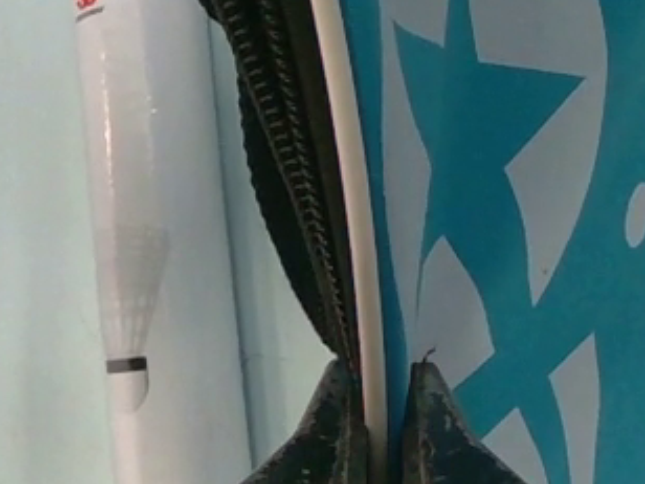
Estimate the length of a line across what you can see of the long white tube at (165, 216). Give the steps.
True span ≈ 5.9 cm
Edge pixels: (95, 224), (224, 211)
Span in the image = √((224 - 95)² + (224 - 211)²) = 130 px
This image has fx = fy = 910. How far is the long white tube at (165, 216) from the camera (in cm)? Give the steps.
Depth = focal length × true span / span in the image = 910 × 5.9 / 130 = 41.3 cm
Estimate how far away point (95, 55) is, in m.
0.413
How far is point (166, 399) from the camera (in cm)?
40.1
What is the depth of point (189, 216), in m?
0.413
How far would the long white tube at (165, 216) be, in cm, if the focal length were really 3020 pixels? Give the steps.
Depth = focal length × true span / span in the image = 3020 × 5.9 / 130 = 137.1 cm
